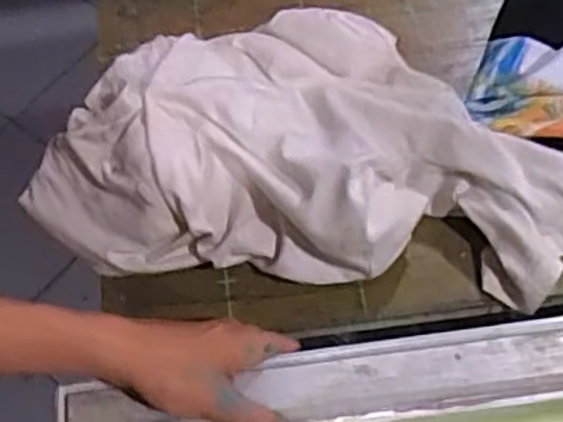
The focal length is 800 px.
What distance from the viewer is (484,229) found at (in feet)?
2.002

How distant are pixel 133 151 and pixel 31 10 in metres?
1.611

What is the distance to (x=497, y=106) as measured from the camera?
0.656 metres

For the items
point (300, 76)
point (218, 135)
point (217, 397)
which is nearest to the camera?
point (217, 397)

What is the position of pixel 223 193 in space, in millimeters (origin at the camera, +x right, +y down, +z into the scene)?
(-43, -13, 580)

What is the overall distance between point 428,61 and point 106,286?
0.362 m

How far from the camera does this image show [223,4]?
75.8 cm

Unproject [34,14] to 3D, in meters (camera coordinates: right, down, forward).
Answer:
(-0.634, -0.504, 2.022)

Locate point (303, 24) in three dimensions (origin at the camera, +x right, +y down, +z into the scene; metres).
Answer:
(0.018, -0.160, 0.689)

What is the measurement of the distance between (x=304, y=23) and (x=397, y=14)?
0.120m

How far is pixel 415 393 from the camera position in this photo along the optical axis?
542mm

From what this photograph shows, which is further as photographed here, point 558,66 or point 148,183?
point 558,66

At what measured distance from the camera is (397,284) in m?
0.614

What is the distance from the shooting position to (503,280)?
0.598 m

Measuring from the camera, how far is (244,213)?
1.921 ft

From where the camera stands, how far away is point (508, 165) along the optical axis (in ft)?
1.992

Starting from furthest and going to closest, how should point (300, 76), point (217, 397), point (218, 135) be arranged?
1. point (300, 76)
2. point (218, 135)
3. point (217, 397)

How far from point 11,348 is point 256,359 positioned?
156mm

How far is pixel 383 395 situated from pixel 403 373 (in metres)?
0.020

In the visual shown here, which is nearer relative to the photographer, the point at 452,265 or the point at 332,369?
the point at 332,369

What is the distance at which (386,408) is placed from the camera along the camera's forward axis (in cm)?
55.1

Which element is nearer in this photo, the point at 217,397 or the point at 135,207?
the point at 217,397

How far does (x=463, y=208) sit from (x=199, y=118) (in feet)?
0.692
